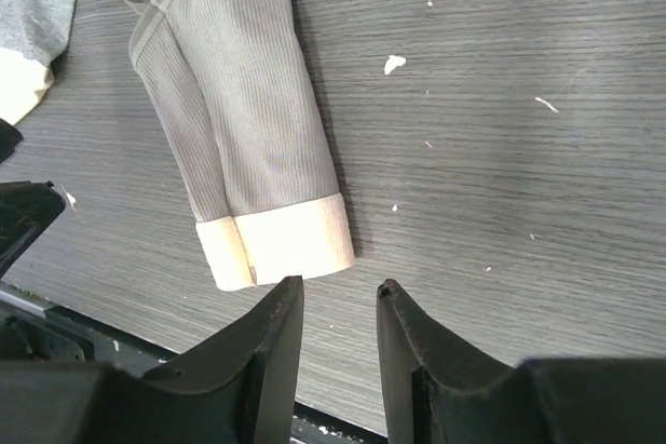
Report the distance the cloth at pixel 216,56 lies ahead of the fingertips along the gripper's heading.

0.121 m along the approach axis.

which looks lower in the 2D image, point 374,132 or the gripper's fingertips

The gripper's fingertips are lower in the 2D image.

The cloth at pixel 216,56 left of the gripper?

yes

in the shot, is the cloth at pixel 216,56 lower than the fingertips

No.

